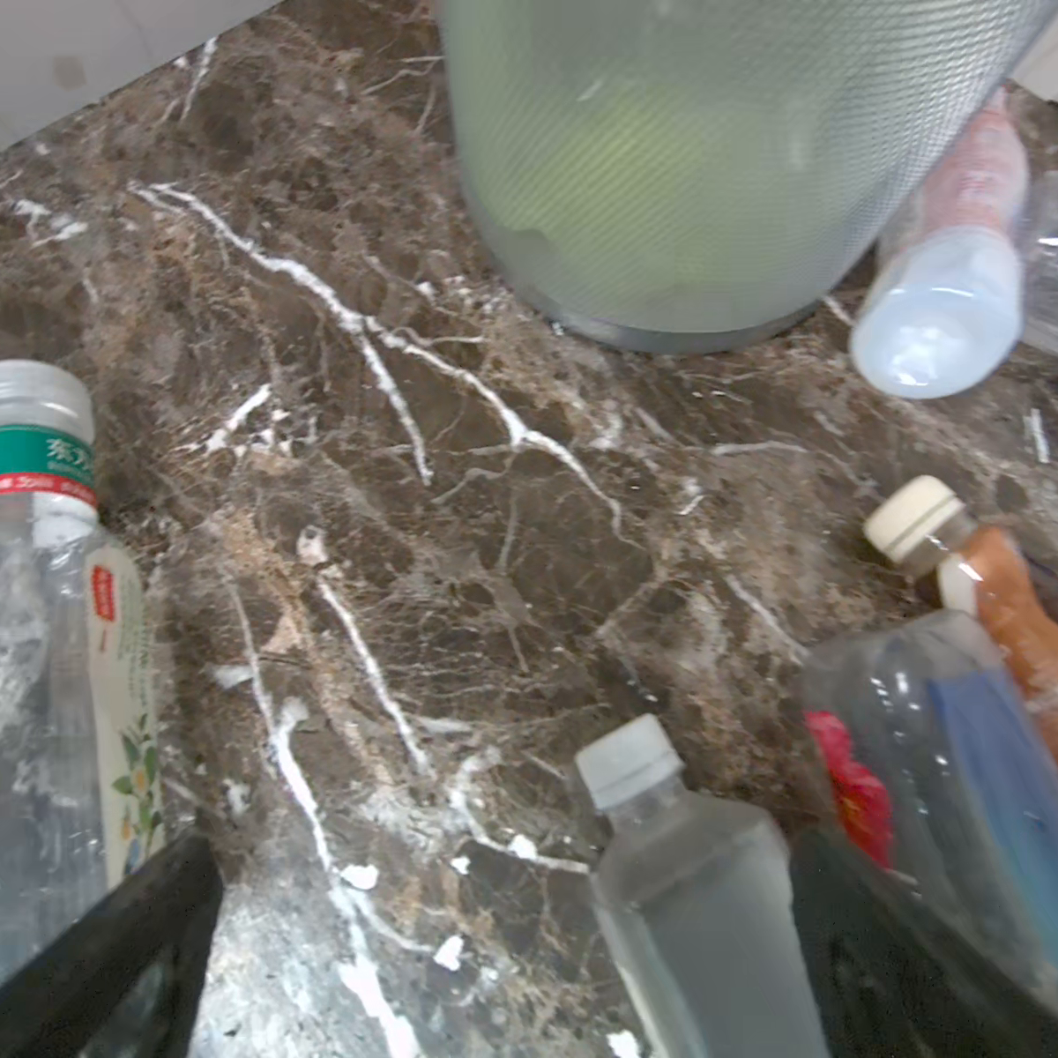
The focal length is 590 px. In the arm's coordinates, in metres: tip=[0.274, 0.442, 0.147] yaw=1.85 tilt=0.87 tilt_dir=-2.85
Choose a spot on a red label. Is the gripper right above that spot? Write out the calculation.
Red label: at (102, 575)
Spot straight below the gripper: (502, 821)
Gap right in the image ~ -0.140 m
Gap up in the image ~ 0.075 m
Image right, in the arm's axes = (cos(yaw), sin(yaw)) = (cos(1.85), sin(1.85)) = (-0.276, 0.961)
Image up, in the arm's axes = (-sin(yaw), cos(yaw)) = (-0.961, -0.276)
Move = gap right * image right + gap up * image up = -0.140 * (-0.276, 0.961) + 0.075 * (-0.961, -0.276) = (-0.033, -0.155) m
New position = tip + move = (0.274, 0.442) + (-0.033, -0.155) = (0.241, 0.287) m
Distance to move = sqrt((-0.033)**2 + (-0.155)**2) = 0.158 m
Lined up (within 0.02 m)? 0.158 >= 0.02, so no
